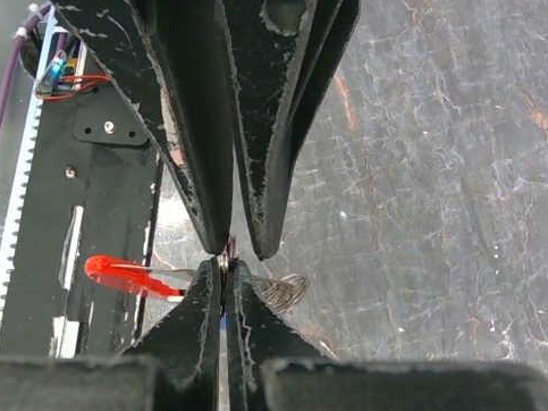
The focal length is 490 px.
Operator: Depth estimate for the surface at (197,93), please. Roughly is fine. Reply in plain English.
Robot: About 12 centimetres from the camera.
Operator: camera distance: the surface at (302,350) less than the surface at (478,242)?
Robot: yes
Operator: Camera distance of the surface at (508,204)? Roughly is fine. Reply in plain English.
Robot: I'd say 44 centimetres.
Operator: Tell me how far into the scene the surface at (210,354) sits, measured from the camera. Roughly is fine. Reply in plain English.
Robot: 8 centimetres or so.
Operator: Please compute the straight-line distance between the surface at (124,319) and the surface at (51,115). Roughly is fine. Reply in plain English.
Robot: Around 20 centimetres, point to point.
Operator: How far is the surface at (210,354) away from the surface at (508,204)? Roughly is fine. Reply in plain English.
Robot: Around 42 centimetres.
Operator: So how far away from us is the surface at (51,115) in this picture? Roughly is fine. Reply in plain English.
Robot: Somewhere near 43 centimetres.
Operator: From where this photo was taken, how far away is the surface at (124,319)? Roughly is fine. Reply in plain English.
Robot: Close to 40 centimetres.
